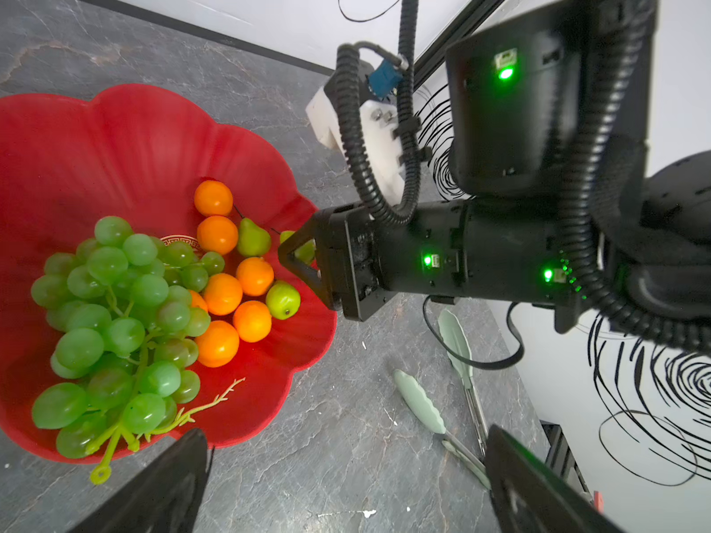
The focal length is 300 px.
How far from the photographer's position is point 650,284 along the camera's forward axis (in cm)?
11.0

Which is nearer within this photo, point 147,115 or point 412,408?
point 147,115

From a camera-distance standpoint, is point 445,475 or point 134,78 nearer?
point 134,78

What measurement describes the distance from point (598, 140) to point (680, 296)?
57 mm

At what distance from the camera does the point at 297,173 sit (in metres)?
0.373

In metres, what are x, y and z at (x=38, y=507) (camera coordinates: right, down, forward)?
(-0.178, 0.126, 0.161)

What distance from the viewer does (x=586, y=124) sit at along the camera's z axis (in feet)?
0.362

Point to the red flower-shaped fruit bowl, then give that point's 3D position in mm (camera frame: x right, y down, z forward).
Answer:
[61, 152], at (-195, -71, 194)

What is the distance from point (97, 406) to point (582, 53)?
25.0cm

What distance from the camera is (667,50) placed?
1.386 ft

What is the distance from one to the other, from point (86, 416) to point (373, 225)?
0.177 metres

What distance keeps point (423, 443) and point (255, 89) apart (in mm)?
459

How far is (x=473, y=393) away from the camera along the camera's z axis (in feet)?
1.419

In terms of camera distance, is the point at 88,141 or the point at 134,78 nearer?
the point at 88,141

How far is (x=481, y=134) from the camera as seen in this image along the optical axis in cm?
13.1

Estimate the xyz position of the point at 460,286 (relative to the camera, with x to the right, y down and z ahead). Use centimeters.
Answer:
(5.8, 1.1, 16.8)

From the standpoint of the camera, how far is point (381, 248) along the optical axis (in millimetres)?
188

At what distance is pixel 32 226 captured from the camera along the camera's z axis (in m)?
0.181
